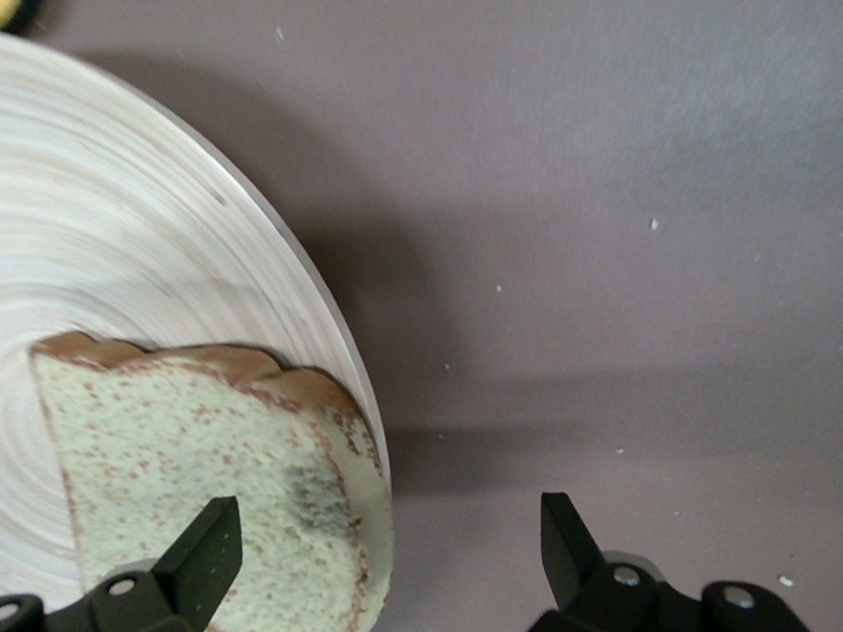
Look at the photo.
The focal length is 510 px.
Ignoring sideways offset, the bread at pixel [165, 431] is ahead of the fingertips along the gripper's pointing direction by 11 mm.
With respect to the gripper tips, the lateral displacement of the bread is 77 mm left.
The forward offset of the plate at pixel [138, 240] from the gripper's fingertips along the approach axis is 26 mm.
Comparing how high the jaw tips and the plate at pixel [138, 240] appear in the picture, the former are lower.
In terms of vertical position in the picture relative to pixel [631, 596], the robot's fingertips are further up.
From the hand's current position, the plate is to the left.
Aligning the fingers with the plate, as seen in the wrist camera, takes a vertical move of 85 mm up.
